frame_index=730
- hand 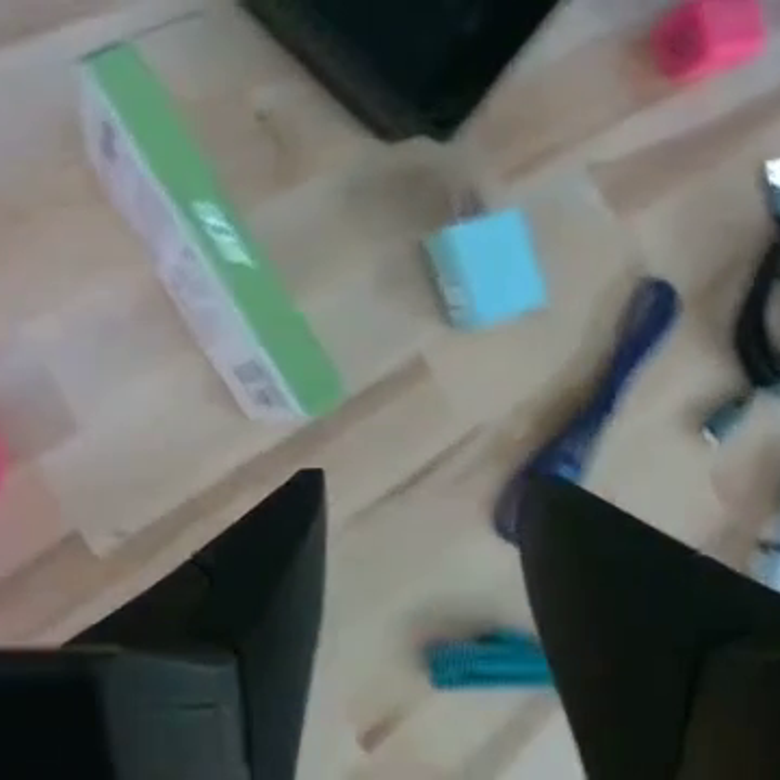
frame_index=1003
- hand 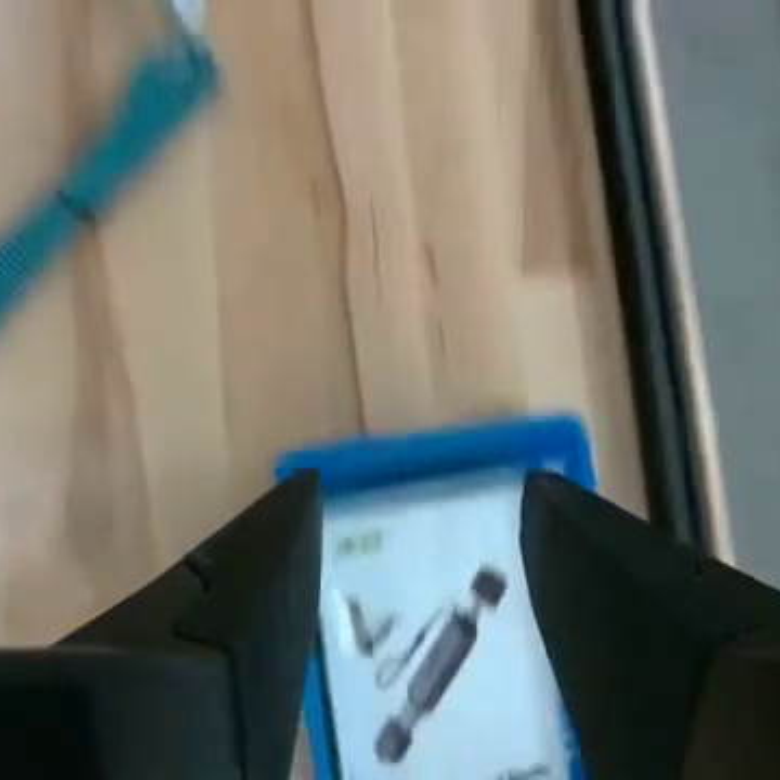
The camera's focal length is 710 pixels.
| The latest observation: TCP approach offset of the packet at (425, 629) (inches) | 4 |
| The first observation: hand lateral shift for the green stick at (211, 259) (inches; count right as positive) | -2 |
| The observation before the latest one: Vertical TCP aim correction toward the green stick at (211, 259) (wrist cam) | up |
